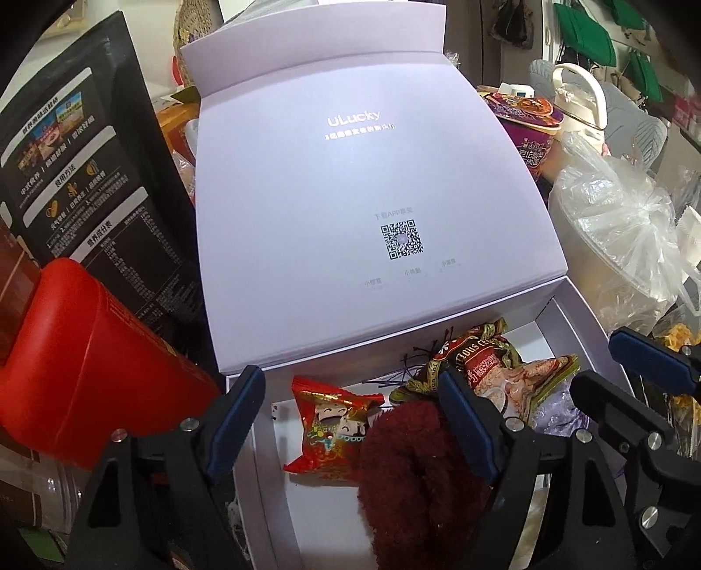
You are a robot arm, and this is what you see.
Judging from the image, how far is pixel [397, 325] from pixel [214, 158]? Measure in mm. That's roughly 153 millimetres.
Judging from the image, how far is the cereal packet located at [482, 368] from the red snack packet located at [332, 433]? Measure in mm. That's roughly 81 millimetres.
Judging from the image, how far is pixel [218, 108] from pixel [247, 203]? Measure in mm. That's roughly 102 millimetres.
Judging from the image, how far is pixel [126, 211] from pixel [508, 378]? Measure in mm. That's roughly 228 millimetres.
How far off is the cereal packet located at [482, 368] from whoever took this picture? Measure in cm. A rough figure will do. Depth: 11 centimetres.
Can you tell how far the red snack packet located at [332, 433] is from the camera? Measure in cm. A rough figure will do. Looks like 13 centimetres.
